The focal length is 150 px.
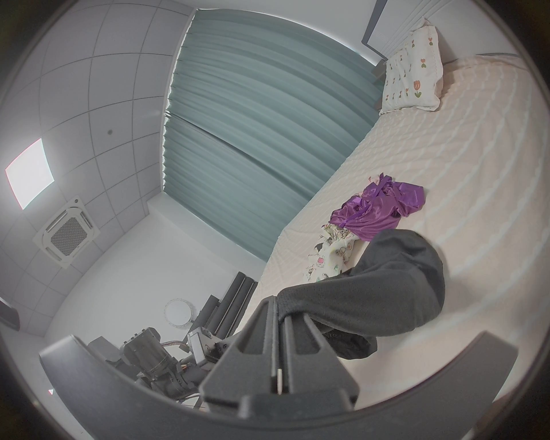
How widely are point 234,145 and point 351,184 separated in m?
1.537

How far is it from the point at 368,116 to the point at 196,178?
251.6 cm

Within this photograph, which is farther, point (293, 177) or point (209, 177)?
point (209, 177)

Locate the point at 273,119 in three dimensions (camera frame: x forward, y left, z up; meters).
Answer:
(1.415, 0.005, 1.081)

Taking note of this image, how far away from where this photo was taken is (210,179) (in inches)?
85.90

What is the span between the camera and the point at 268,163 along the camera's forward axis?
68.79 inches

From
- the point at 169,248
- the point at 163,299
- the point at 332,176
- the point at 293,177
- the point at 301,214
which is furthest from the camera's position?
the point at 169,248

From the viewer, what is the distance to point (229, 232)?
110.85 inches

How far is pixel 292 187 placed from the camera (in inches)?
72.16

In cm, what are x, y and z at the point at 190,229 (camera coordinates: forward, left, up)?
(266.4, 163.2, -19.0)

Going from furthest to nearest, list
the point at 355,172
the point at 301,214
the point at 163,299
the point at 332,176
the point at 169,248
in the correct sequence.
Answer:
the point at 169,248, the point at 163,299, the point at 301,214, the point at 332,176, the point at 355,172

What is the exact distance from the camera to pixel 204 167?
2.089 m

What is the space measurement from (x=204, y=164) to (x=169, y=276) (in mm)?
2066

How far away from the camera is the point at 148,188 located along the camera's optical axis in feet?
7.628

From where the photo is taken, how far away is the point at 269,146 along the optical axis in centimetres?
161.3

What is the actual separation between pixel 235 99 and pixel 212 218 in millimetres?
2056

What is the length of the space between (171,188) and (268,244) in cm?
229.2

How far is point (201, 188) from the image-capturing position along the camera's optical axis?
2378mm

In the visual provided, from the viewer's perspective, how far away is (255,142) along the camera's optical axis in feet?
5.350

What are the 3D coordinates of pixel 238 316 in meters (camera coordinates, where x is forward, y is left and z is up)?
(2.168, 0.599, -1.608)

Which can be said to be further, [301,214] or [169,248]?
[169,248]

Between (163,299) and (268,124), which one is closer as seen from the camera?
(268,124)

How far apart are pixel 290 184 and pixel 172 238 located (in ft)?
8.338
